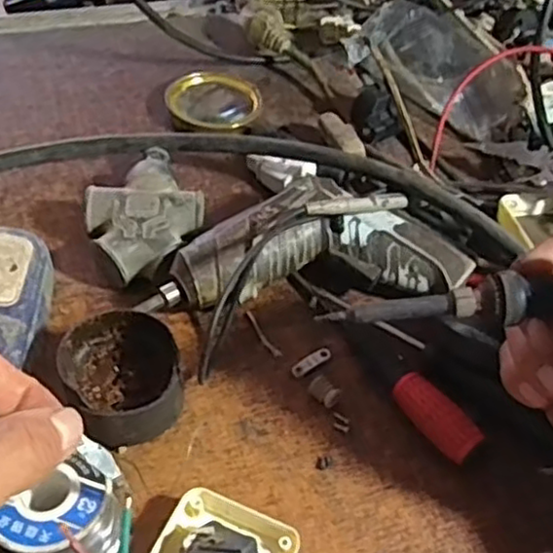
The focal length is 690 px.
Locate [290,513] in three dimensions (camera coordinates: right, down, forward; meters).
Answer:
(0.007, 0.118, 0.330)

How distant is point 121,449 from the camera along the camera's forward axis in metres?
0.347

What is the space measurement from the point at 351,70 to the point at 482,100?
0.356 feet

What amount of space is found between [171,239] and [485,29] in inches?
12.59

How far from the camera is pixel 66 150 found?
0.468 meters

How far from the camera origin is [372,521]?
32.9cm

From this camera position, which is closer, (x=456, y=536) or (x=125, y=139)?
(x=456, y=536)

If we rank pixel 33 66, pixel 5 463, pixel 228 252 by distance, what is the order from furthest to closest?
pixel 33 66 > pixel 228 252 > pixel 5 463

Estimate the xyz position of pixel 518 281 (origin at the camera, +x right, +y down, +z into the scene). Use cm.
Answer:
(9.9, 0.3, 27.5)

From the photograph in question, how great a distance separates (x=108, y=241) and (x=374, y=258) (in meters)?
0.152

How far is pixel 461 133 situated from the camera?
52.7 cm

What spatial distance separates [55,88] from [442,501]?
1.327 feet

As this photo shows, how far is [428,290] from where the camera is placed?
400 mm

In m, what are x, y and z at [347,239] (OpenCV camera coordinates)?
(0.042, -0.021, 0.406)

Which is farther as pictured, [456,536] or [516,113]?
[516,113]

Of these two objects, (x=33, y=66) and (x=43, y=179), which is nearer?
(x=43, y=179)

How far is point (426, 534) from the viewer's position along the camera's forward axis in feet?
1.068

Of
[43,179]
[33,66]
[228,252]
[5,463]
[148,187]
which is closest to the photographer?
[5,463]

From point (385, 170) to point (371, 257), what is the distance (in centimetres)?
5.4

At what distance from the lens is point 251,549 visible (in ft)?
0.967

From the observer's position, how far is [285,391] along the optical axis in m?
0.376

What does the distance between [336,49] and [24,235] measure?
30.3 cm

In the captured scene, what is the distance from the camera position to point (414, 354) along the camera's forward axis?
383mm
